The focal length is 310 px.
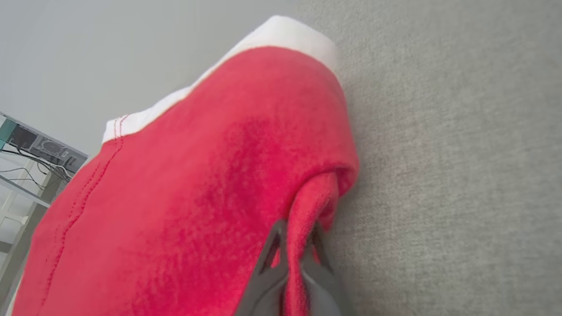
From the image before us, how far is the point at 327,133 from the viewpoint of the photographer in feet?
0.320

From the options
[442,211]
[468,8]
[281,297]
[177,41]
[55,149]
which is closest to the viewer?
[281,297]

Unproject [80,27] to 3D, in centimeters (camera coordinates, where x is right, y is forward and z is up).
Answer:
(-40.8, 63.4, 26.5)

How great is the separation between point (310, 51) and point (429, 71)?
0.053 meters

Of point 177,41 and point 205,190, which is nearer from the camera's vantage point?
point 205,190

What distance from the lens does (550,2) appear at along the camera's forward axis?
0.355 ft

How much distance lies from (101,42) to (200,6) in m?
0.254

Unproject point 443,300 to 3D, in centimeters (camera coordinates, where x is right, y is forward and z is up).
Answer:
(4.5, 8.0, -3.9)

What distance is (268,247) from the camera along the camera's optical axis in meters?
0.083

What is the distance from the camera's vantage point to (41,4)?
598 millimetres

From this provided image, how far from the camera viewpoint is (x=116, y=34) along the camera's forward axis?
641 mm

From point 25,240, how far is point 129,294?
2048 mm

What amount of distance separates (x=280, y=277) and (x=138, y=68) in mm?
743

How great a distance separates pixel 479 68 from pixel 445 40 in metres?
0.027

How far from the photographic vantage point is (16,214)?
5.272 feet

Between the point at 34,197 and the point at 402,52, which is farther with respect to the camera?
the point at 34,197

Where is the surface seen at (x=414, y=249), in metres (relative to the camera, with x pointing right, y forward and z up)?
(0.042, 0.092, -0.029)

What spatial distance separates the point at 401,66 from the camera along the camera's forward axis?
0.141 metres

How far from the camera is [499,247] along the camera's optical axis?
0.255 feet

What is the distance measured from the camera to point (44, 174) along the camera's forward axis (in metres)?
1.508

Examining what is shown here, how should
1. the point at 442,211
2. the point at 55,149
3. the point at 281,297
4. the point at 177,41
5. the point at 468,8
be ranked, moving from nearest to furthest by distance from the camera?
the point at 281,297 < the point at 442,211 < the point at 468,8 < the point at 177,41 < the point at 55,149

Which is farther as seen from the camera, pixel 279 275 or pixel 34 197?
pixel 34 197

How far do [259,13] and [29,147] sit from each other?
4.001ft
